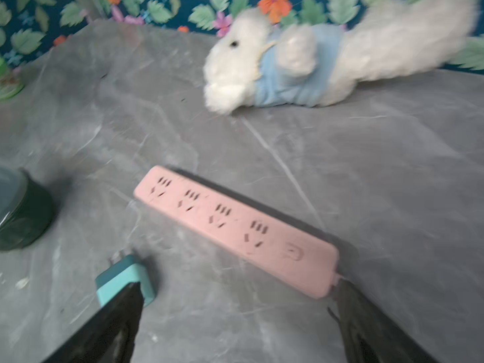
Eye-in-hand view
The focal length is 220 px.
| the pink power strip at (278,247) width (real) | 48 mm |
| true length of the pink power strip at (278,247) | 233 mm |
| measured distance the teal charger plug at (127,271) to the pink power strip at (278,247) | 148 mm |
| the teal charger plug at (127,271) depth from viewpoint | 219 mm |
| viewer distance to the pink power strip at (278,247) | 208 mm |
